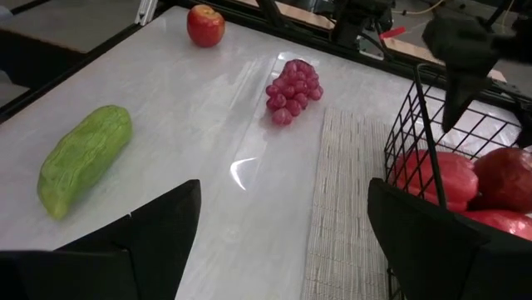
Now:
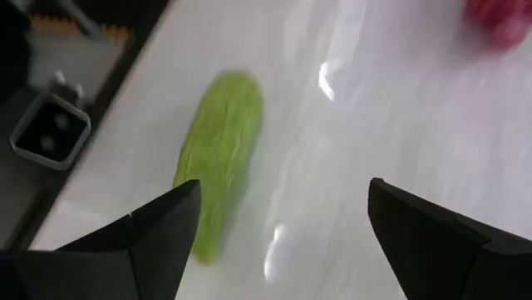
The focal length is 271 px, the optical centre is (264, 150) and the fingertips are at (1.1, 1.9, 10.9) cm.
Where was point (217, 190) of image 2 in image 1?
[79, 161]
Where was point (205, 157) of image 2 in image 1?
[77, 143]
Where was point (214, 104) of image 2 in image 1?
[95, 119]
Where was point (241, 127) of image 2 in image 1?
[108, 134]
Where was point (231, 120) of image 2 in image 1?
[103, 129]
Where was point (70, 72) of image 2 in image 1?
out of view
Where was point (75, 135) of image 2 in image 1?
out of view
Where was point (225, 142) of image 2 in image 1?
[94, 139]
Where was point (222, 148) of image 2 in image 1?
[91, 141]
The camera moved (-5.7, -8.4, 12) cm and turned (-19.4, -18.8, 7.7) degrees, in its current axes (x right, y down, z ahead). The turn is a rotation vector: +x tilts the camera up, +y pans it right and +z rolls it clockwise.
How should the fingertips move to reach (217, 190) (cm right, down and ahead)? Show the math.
Same point in image 1: (79, 161)
Lens distortion: small
Without the rotation = (79, 161) rotated by (19.4, 18.8, -7.7) degrees = (183, 88)
Disparity in y = 88 - 190 = -102 px
Pixels from centre = 88 - 150 = -62 px
Depth = (focal length * move down - pixels from centre * move ahead) / disparity = (271 * (-8.4) - (-62) * 12) / (-102) = (-2276.4 - (-744)) / (-102) = -1532.4 / (-102) = 15.0 cm
Right of the camera = (x - centre x) * depth / focal length = (217 - 264) * 15.0 / 271 = -2.6 cm
Down from the camera = (y - centre y) * depth / focal length = (190 - 150) * 15.0 / 271 = 2.2 cm
From the fingertips = (right, down, depth) - fingertips = (-2.6, 2.2, 15.0) - (1.1, 1.9, 10.9) = (-3.7, 0.3, 4.1) cm
Between the fingers? no
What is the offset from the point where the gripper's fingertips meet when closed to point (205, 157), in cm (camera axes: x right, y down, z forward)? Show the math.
Same point in image 1: (77, 143)
Lens distortion: small
Without the rotation = (77, 143) rotated by (19.4, 18.8, -7.7) degrees = (177, 72)
Disparity in y = 72 - 157 = -85 px
Pixels from centre = 72 - 150 = -78 px
Depth = (focal length * move down - pixels from centre * move ahead) / disparity = (271 * (-8.4) - (-78) * 12) / (-85) = (-2276.4 - (-936)) / (-85) = -1340.4 / (-85) = 15.8 cm
Right of the camera = (x - centre x) * depth / focal length = (205 - 264) * 15.8 / 271 = -3.4 cm
Down from the camera = (y - centre y) * depth / focal length = (157 - 150) * 15.8 / 271 = 0.4 cm
From the fingertips = (right, down, depth) - fingertips = (-3.4, 0.4, 15.8) - (1.1, 1.9, 10.9) = (-4.5, -1.5, 4.9) cm
Between the fingers? no
